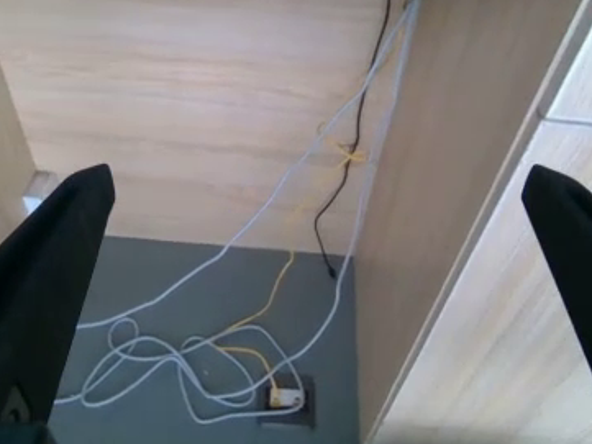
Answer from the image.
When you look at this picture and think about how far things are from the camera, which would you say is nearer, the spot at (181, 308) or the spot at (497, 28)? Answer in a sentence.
The spot at (497, 28) is nearer the lens.
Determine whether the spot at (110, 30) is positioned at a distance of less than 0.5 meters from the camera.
Nope.
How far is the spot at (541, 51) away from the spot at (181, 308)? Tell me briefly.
Somewhere around 0.98 meters.
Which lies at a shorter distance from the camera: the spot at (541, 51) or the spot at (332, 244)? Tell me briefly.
The spot at (541, 51), I think.
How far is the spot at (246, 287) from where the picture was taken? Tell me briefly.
Around 1.28 meters.
